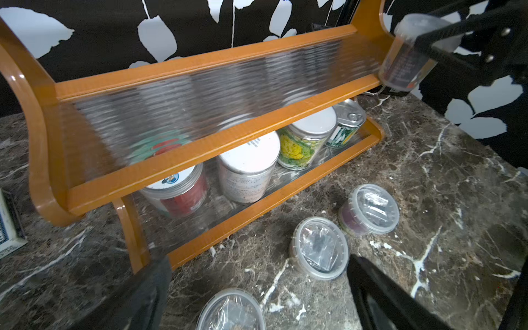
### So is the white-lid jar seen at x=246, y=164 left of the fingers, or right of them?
Going by the photo, left.

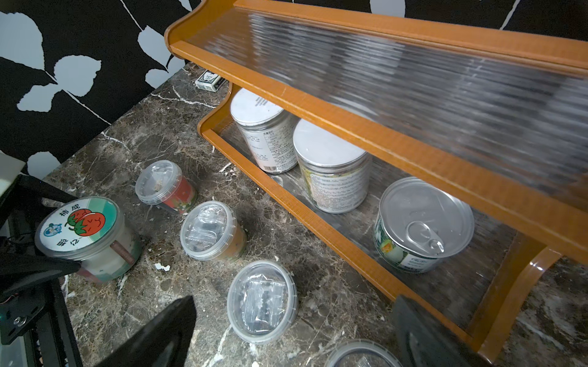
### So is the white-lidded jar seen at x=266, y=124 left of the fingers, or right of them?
Going by the photo, left.

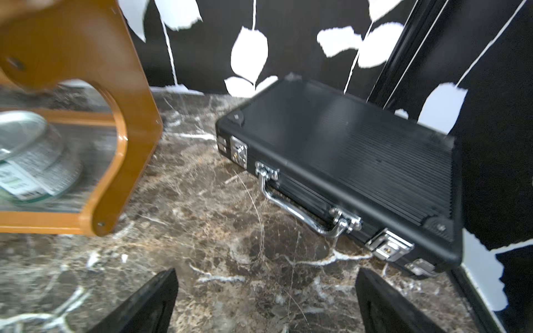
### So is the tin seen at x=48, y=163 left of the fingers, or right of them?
Going by the photo, left.

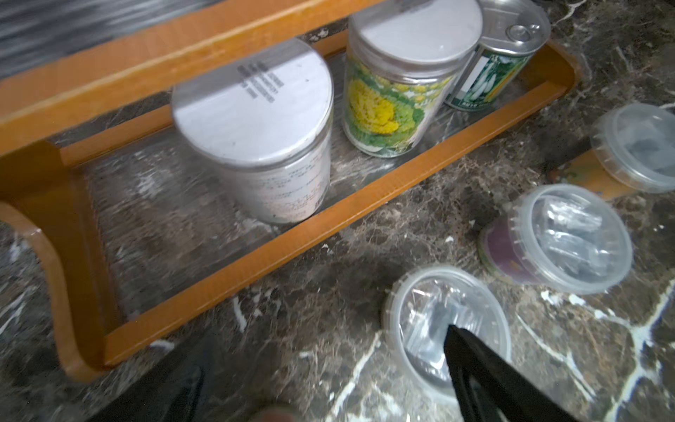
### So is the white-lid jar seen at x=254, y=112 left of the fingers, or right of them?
Going by the photo, left.

